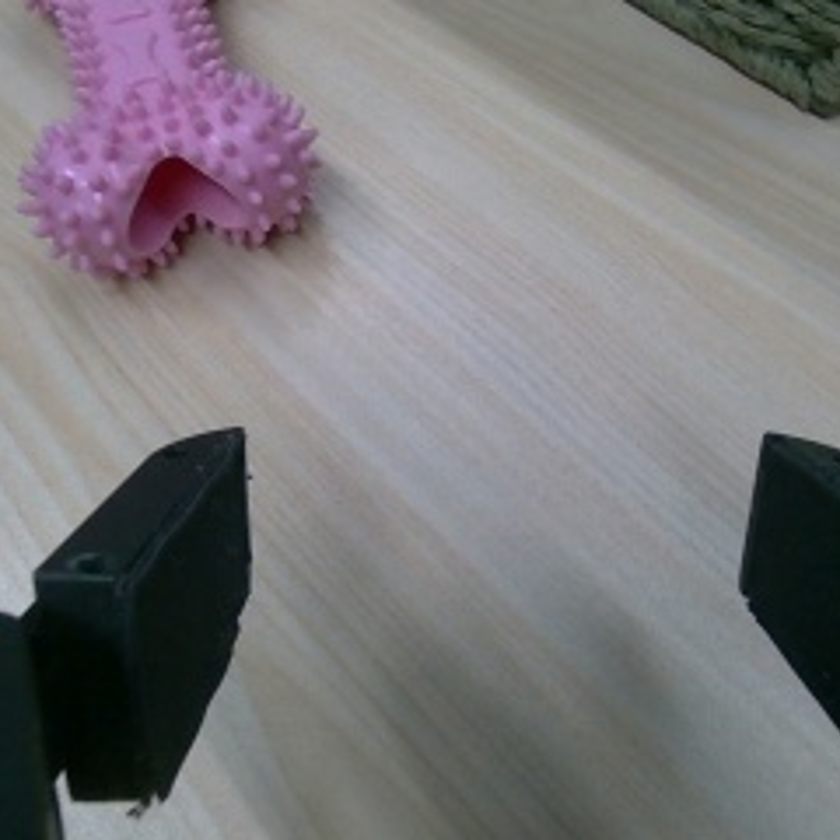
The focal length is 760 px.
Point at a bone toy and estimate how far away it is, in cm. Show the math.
Location: (162, 148)
Edges: (43, 138), (313, 138)
Size in the image = 313 - 43 = 270 px
Actual size ≈ 5.2 cm
Distance from the camera = focal length × actual size / size in the image = 760 × 5.2 / 270 = 14.6 cm
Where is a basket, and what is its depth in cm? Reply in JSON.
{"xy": [817, 36], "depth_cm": 16.6}
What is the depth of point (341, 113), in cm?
18.5
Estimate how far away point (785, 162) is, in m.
0.171
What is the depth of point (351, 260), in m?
0.165
